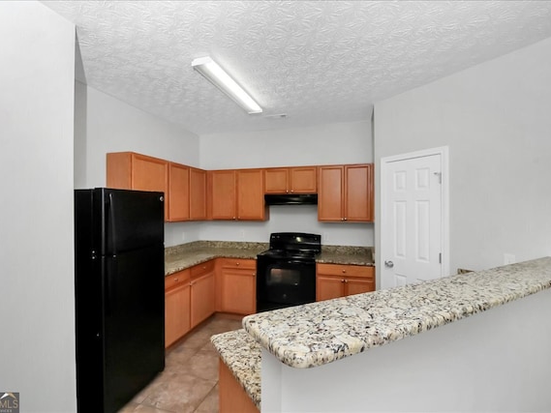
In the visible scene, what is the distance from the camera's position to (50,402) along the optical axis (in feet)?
4.89

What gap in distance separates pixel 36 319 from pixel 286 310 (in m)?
1.54

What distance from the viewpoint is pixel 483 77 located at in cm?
213

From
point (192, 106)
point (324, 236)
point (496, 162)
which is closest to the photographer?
point (496, 162)

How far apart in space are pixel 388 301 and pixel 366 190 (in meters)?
2.81

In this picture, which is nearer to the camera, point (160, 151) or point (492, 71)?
point (492, 71)

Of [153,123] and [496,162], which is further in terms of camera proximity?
[153,123]

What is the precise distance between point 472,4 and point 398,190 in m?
1.58

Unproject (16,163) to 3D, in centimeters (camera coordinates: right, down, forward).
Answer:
(-137, -23, 135)

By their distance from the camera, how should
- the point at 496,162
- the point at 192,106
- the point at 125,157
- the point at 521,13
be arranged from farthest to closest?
the point at 192,106, the point at 125,157, the point at 496,162, the point at 521,13

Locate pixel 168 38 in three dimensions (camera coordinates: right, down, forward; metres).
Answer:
(-0.75, -1.16, 1.79)

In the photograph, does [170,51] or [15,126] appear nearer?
[15,126]

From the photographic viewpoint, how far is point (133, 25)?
166 cm

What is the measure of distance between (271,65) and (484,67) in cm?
168

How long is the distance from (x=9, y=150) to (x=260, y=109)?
7.74 ft

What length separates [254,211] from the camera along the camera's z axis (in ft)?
12.9

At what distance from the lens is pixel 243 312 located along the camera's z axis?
3.67 meters

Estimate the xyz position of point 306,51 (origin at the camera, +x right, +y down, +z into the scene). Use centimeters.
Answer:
(23, -117, 199)

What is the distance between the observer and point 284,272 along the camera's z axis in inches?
135

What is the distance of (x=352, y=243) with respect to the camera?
12.6 ft

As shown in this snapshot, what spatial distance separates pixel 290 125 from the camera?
3.95 meters

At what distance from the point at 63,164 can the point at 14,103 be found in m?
0.38

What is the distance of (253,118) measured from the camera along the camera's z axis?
11.8 feet
